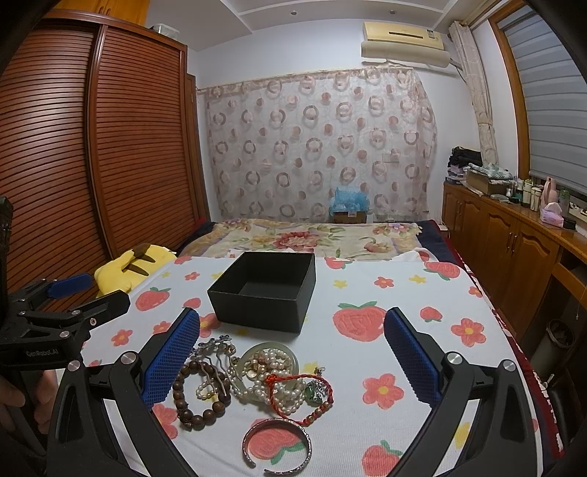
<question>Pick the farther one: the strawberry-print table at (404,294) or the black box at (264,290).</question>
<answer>The black box.</answer>
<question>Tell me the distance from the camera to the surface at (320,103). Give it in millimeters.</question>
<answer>About 1803 millimeters.</answer>
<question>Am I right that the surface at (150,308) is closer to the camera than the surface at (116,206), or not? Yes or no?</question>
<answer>Yes.</answer>
